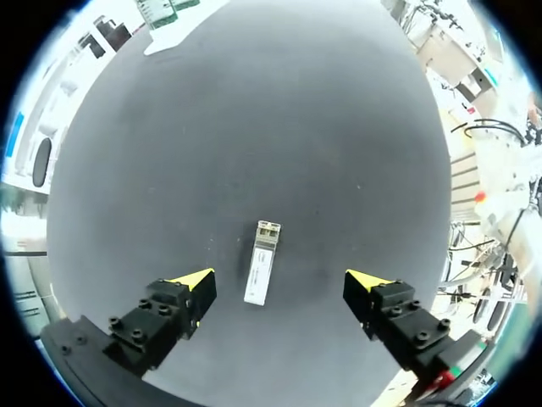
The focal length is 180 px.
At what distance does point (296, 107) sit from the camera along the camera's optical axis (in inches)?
5.11

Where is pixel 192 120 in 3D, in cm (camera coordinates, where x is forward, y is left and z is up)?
(12.8, 7.5, 7.5)

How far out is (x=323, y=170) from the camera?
12.3 centimetres

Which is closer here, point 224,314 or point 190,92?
point 224,314

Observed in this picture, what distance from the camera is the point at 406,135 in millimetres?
130

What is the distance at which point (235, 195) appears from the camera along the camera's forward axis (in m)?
0.120

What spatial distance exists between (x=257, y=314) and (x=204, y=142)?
0.445 ft

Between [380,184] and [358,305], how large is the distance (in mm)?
91

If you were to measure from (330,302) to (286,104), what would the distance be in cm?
15.7

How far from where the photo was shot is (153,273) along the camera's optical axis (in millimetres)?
112

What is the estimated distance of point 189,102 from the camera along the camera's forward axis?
13.1cm

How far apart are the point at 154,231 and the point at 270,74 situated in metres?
0.173

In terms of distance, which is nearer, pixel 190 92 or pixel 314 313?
pixel 314 313

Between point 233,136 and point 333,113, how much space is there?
8.4 cm

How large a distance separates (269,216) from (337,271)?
0.061 metres

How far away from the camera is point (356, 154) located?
0.126 meters

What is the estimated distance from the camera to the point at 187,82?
5.29 inches

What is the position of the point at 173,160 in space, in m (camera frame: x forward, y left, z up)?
(0.124, 0.086, 0.038)

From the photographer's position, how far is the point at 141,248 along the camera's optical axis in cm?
11.4

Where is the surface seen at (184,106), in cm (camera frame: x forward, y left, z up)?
(13.0, 8.9, 9.5)
